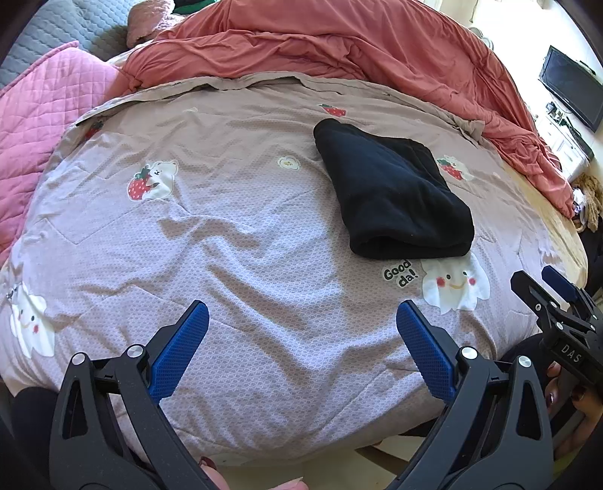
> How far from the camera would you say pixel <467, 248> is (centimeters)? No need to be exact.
27 cm
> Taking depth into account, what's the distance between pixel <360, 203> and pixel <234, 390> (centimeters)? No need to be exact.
22 cm
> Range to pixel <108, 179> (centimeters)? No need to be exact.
28 cm
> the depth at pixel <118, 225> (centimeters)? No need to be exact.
23 cm
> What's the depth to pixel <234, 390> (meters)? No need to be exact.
0.16 m
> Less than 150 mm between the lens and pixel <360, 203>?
No
